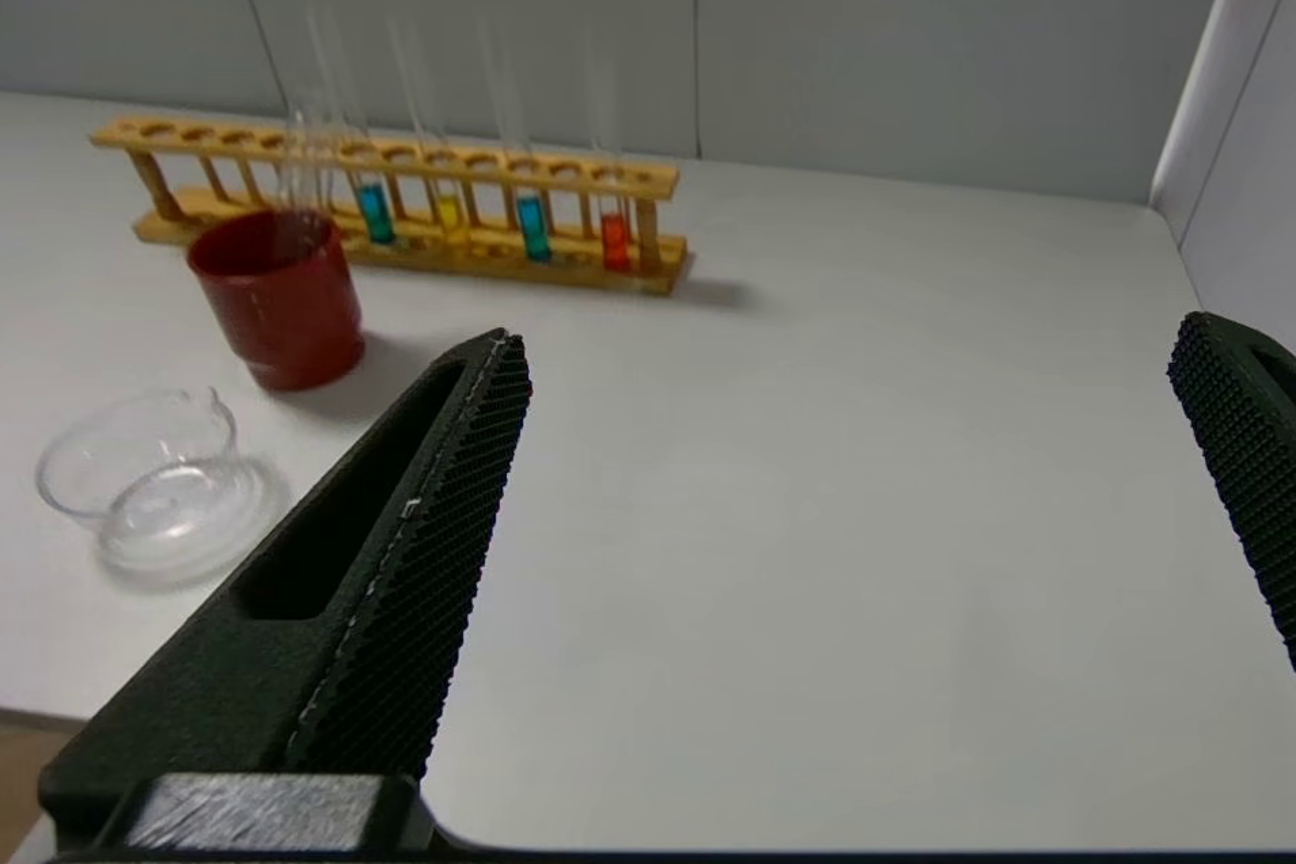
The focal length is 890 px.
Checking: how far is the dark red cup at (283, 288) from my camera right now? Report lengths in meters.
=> Looks like 0.496 m.
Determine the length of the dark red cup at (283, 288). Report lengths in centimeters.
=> 11.1 cm end to end.
